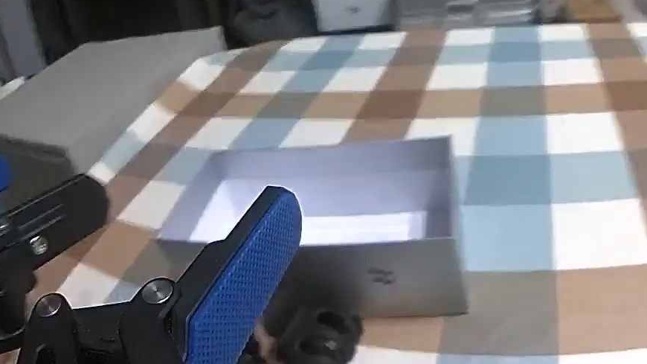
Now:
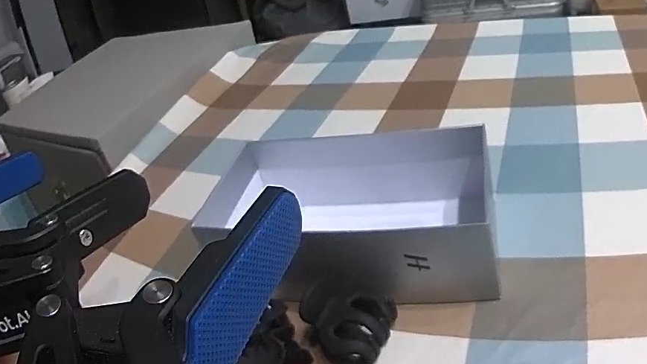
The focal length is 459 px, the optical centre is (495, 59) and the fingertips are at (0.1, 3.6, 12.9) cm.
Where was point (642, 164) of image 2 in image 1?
[613, 175]
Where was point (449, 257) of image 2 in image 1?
[415, 272]
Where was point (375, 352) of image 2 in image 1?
out of view
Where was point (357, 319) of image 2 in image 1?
[322, 335]
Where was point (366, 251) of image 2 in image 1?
[331, 266]
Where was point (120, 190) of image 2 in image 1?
[77, 195]
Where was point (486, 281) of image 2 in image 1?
[454, 296]
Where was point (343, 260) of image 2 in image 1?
[309, 274]
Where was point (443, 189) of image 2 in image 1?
[410, 201]
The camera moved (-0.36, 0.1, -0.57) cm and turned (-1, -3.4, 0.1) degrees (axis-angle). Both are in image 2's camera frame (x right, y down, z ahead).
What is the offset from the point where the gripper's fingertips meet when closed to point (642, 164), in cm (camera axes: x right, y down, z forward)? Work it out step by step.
Same point in image 1: (613, 175)
Lens distortion: small
Corrected for the turn = (613, 175) rotated by (1, 3.4, -0.1) degrees = (642, 168)
Shift in y = 168 − 164 = 4 px, too small to triangulate
Depth ≈ 34.2 cm
Right of the camera ≈ 11.5 cm
Down from the camera ≈ 8.3 cm
From the fingertips = (right, down, depth) − fingertips = (11.5, 8.3, 34.2) − (0.1, 3.6, 12.9) = (11.4, 4.7, 21.3) cm
Between the fingers? no
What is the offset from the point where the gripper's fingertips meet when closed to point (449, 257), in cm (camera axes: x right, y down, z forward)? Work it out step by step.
Same point in image 1: (415, 272)
Lens distortion: too large to triangulate
Depth ≈ 22.4 cm
Right of the camera ≈ -2.4 cm
Down from the camera ≈ 10.4 cm
From the fingertips = (right, down, depth) − fingertips = (-2.4, 10.4, 22.4) − (0.1, 3.6, 12.9) = (-2.5, 6.8, 9.5) cm
Between the fingers? no
